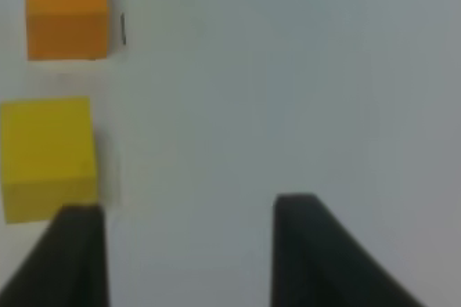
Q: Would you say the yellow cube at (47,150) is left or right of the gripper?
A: It's left for the yellow cube at (47,150).
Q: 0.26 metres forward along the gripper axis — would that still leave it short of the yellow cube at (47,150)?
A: Nope.
